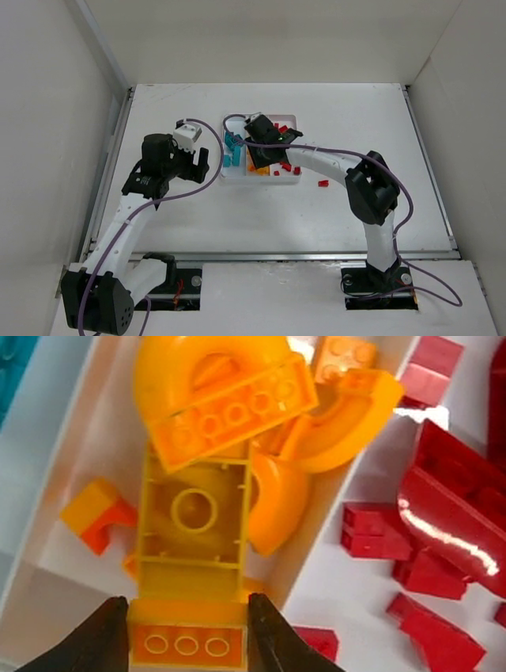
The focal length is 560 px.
How far into the scene is the orange lego at <185, 645>, counting from the camera? Measure in millimeters. No need to be exact.
The depth is 146 millimetres.
How far do the fingertips need to slide left or right to match up with the orange lego at <185, 645>? Measure in millimeters. No need to be exact.
My estimate is 1 millimetre left.
